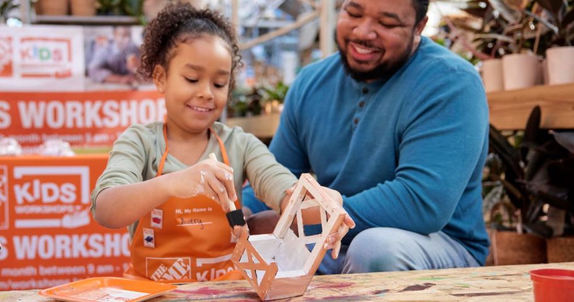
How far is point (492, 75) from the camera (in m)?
3.148
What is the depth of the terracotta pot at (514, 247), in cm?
298.4
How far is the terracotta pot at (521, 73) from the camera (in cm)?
289.5
